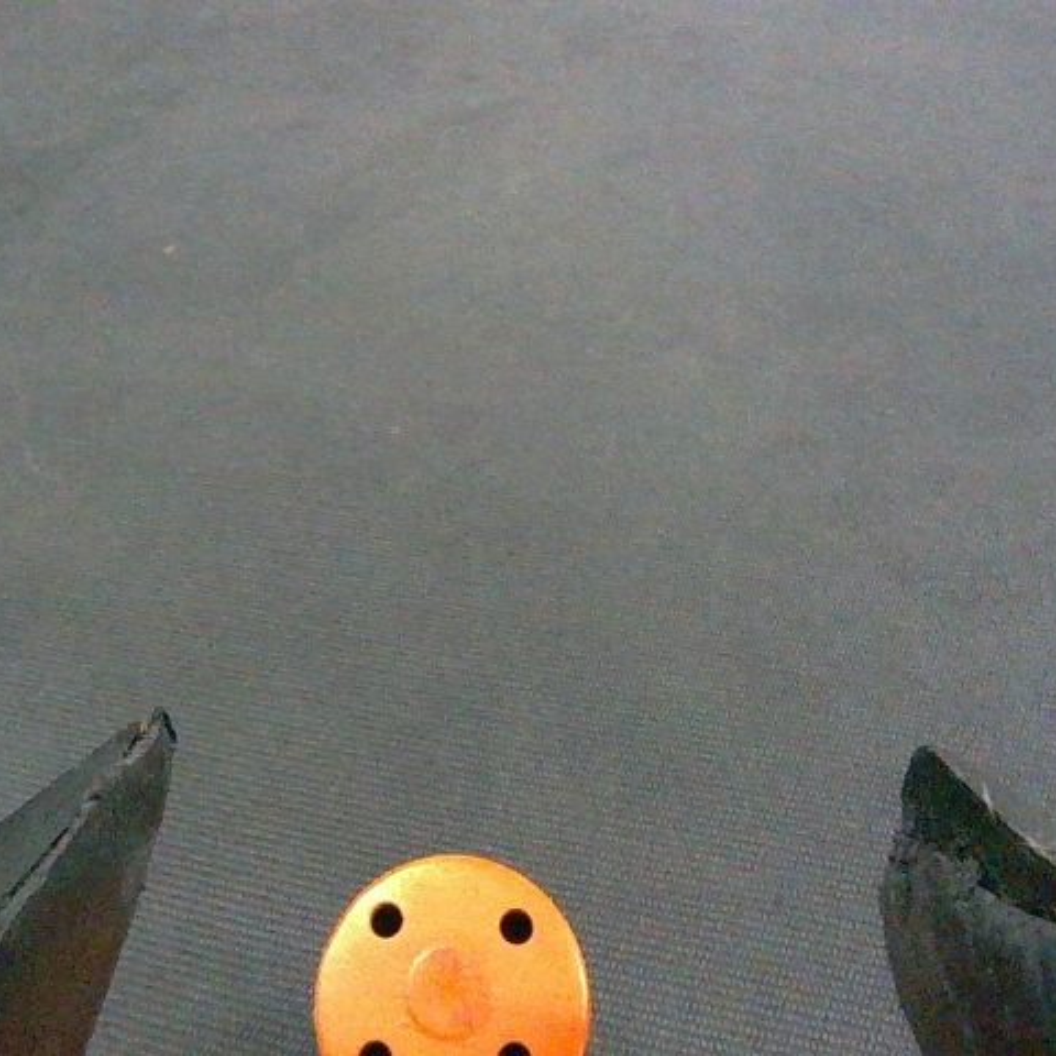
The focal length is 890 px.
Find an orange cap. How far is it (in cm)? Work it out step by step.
Location: (449, 958)
Endpoints: (324, 955), (581, 955)
Size in pixels = 581 − 324 = 257 px
True size ≈ 4.2 cm
Depth = focal length × true size / size in pixels = 890 × 4.2 / 257 = 14.5 cm
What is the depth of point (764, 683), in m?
0.27
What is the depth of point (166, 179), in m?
0.50
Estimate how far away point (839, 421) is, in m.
0.35
